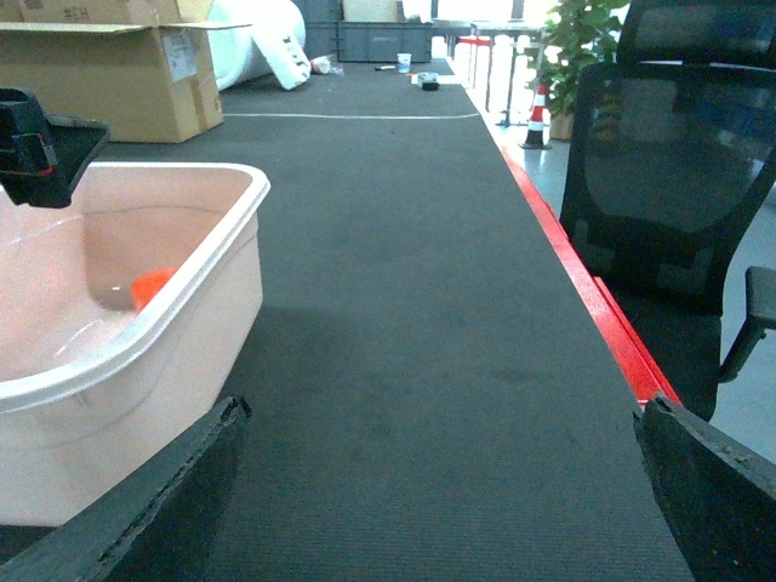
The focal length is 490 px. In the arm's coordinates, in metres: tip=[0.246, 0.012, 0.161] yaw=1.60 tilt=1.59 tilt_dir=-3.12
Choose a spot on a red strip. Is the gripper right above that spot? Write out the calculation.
Red strip: at (645, 378)
Going straight down, the gripper lands: below the image
Error right in the image ~ 0.213 m
Error up in the image ~ 0.273 m
Image right, in the arm's axes = (cos(yaw), sin(yaw)) = (cos(1.60), sin(1.60)) = (-0.029, 1.000)
Image up, in the arm's axes = (-sin(yaw), cos(yaw)) = (-1.000, -0.029)
Move = error right * image right + error up * image up = 0.213 * (-0.029, 1.000) + 0.273 * (-1.000, -0.029) = (-0.279, 0.205) m
Goal = tip + move = (0.246, 0.012) + (-0.279, 0.205) = (-0.033, 0.217) m
Length of the move = sqrt((-0.279)**2 + 0.205**2) = 0.346 m
Lined up (within 0.02 m)? 0.346 >= 0.02, so no
